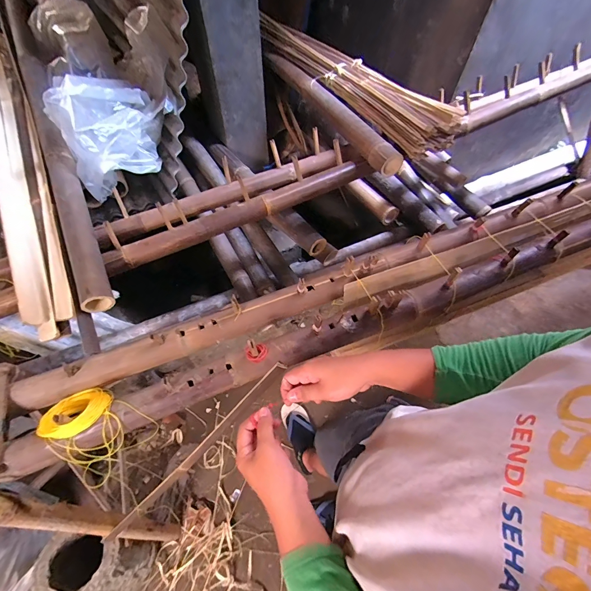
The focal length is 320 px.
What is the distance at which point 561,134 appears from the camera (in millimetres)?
1962

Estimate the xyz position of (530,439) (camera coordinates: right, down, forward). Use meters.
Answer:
(0.156, 0.095, 0.209)

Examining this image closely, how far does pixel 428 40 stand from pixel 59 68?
1.32 meters

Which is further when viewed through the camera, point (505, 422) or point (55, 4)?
point (55, 4)

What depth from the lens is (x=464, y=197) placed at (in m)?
1.52

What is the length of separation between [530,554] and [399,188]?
1460 mm

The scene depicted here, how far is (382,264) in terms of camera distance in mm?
744

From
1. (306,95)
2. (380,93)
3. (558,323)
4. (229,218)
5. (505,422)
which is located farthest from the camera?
(558,323)

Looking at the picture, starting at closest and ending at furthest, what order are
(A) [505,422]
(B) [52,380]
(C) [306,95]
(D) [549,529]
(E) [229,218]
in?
1. (D) [549,529]
2. (A) [505,422]
3. (B) [52,380]
4. (E) [229,218]
5. (C) [306,95]

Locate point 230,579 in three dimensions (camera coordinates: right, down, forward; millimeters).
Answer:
(-235, 1023, 1137)

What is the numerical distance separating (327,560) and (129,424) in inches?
16.35

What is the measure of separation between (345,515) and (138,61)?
4.362ft

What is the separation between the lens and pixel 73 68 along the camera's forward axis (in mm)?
1015

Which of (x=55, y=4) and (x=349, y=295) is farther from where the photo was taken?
(x=55, y=4)

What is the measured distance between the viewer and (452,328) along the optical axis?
167.9 centimetres

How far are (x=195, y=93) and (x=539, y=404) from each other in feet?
5.49

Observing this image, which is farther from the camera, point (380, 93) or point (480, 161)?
point (480, 161)

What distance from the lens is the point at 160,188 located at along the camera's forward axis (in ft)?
4.32

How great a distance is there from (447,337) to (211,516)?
1.35m

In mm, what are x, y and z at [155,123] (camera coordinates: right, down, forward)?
(-459, -565, 1035)

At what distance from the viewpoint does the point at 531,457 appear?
0.20m

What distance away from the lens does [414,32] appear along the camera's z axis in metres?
1.26

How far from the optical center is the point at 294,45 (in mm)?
1160
